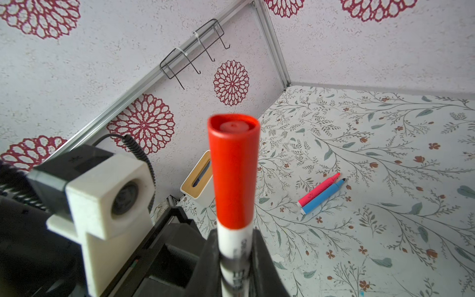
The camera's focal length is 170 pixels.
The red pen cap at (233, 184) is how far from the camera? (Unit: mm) 50
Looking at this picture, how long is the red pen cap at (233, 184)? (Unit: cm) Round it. 4
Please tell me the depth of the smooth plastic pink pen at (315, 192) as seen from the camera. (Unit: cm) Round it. 39
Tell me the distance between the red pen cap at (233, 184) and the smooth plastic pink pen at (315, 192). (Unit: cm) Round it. 40
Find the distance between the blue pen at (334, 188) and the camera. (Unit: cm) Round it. 38
